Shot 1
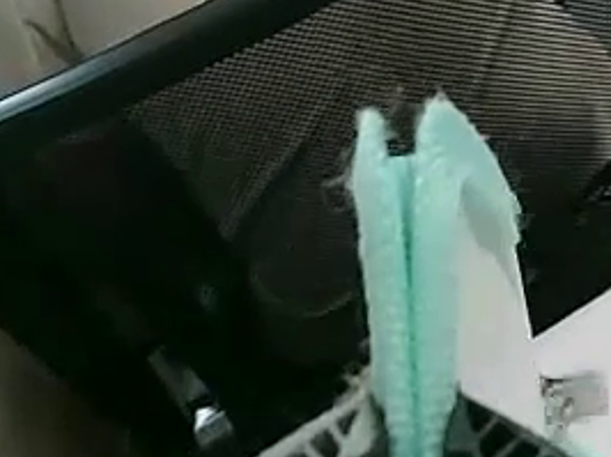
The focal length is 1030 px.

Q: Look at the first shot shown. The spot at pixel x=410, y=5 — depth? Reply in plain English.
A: Somewhere near 23.3 in.
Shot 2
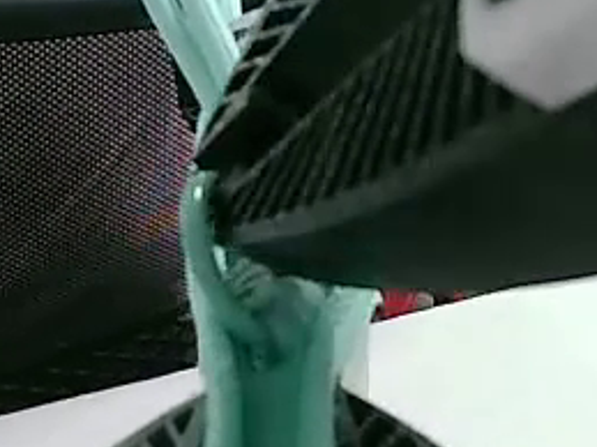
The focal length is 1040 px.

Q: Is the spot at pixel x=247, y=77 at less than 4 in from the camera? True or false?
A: False.
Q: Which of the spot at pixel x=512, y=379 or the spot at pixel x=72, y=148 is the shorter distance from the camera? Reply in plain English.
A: The spot at pixel x=512, y=379.
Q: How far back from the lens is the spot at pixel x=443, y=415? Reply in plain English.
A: Approximately 19.0 in.
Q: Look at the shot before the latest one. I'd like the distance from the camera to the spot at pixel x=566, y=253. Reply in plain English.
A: Looks like 26.9 in.
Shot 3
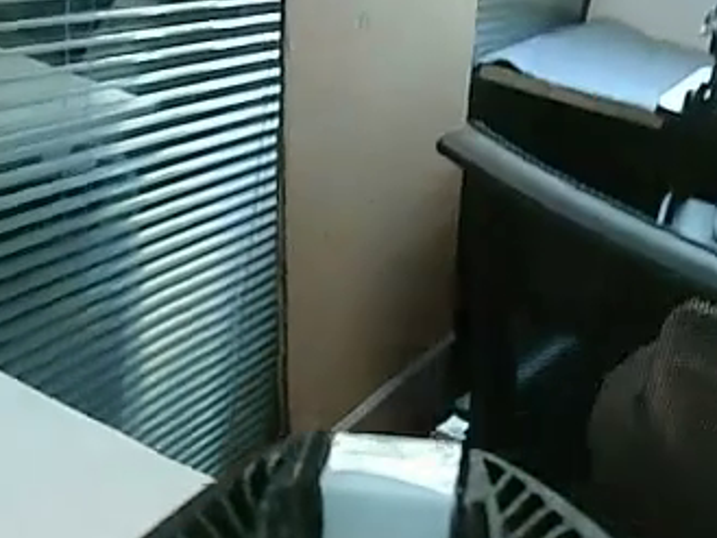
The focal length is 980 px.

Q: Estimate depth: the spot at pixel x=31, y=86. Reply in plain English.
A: Maybe 34.3 in.
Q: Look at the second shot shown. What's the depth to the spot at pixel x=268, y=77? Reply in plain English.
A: Looks like 5.7 in.
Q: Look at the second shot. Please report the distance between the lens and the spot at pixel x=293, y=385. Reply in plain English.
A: 5.0 in or so.
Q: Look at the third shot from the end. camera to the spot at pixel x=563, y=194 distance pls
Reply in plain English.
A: That's 26.4 in.
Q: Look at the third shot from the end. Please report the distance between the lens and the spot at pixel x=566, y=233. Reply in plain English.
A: It's roughly 26.8 in from the lens.
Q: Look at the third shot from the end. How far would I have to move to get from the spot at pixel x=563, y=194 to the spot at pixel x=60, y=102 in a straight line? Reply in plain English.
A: Close to 12.4 in.
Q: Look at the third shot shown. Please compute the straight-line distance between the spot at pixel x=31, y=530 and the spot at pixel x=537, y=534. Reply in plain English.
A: It's about 15.9 in.
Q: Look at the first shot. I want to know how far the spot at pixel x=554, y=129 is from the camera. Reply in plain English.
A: About 25.5 in.
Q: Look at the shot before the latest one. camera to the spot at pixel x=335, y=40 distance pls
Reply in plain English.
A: Roughly 5.5 in.
